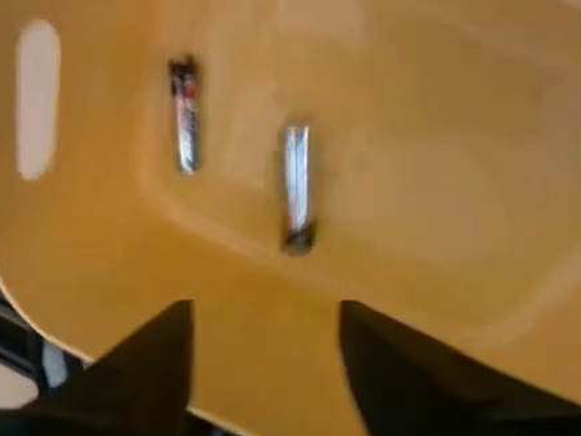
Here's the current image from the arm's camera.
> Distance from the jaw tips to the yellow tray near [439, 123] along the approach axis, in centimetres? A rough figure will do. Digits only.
6
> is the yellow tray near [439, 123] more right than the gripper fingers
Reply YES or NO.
YES
